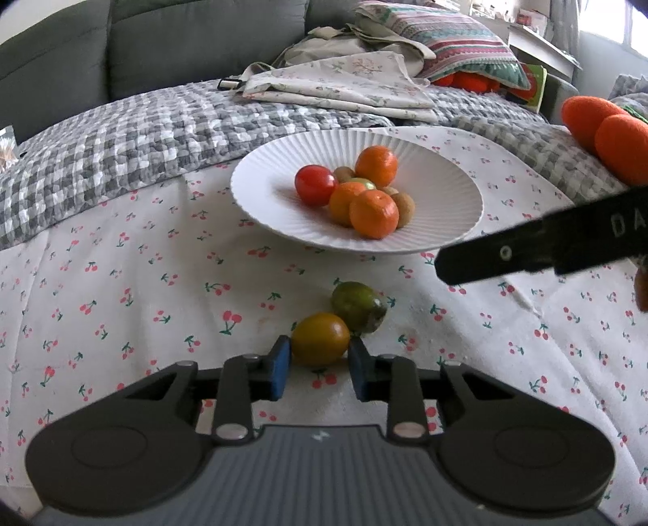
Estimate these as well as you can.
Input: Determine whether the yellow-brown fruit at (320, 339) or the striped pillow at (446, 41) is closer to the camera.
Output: yellow-brown fruit
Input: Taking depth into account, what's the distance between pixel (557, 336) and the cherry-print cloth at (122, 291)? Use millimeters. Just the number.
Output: 332
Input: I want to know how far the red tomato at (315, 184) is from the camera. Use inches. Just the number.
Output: 9.4
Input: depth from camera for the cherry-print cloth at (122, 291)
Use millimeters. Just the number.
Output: 196
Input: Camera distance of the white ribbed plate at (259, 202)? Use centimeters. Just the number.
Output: 21.9
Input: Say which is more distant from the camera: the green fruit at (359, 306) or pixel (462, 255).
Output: green fruit at (359, 306)
